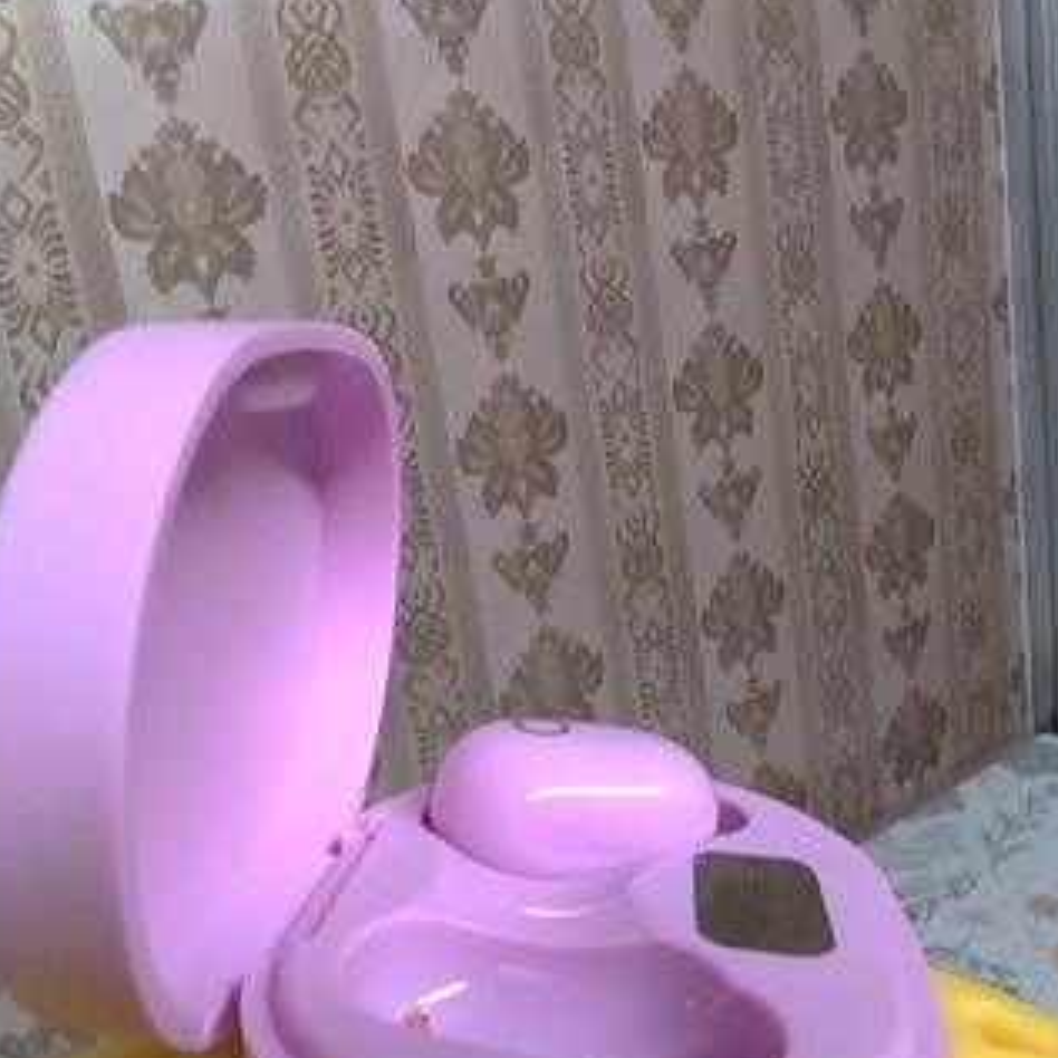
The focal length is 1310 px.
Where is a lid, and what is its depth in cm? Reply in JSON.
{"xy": [175, 647], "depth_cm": 7.9}
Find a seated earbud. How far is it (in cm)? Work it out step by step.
Position in the image: (540, 798)
Endpoints: (430, 798), (714, 798)
Span in pixels = 714 - 430 = 284 px
Real span ~ 2.0 cm
Distance from the camera = focal length * real span / span in pixels = 1310 * 2.0 / 284 = 9.2 cm
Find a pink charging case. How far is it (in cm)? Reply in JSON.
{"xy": [600, 1042], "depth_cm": 7.4}
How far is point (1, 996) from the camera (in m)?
0.552
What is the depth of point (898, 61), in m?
0.782
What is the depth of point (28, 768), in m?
0.055
